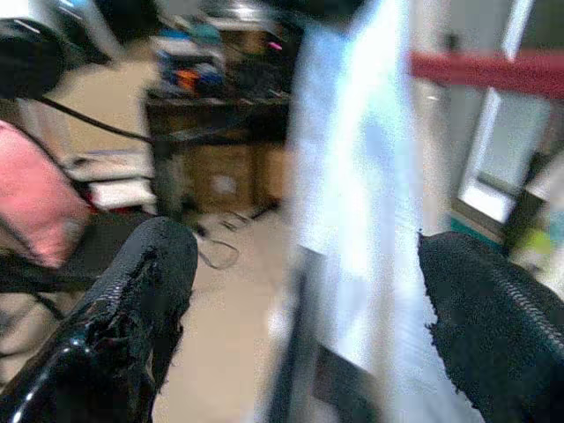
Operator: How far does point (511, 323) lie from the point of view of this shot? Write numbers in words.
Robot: six centimetres
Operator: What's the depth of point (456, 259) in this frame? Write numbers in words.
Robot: eight centimetres
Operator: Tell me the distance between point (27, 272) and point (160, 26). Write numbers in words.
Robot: eighty-six centimetres
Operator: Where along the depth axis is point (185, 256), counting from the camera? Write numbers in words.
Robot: nine centimetres
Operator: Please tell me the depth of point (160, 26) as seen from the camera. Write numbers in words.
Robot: twenty-eight centimetres
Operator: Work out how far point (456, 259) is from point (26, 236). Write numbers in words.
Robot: one hundred three centimetres
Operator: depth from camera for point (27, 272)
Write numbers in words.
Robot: eighty-eight centimetres
